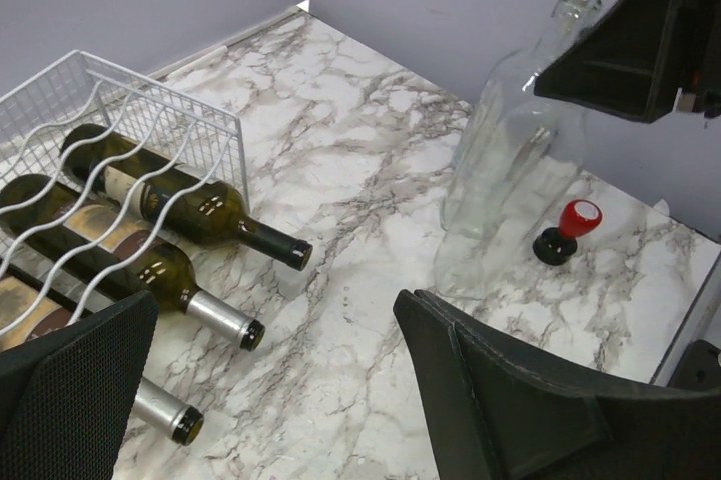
<question>Turn the photo upside down with a half-turn. Is the red stopper then to the left or right of the wine bottle at (206, 215)?
a. left b. right</question>
<answer>a</answer>
<question>Would the red stopper be on the left or right hand side of a person looking over the camera's shoulder?
a. right b. left</question>
<answer>a</answer>
<question>Is 'go right' good advice for getting the gripper to the wine bottle at (206, 215), judging by the camera view?
a. no b. yes</question>
<answer>a</answer>
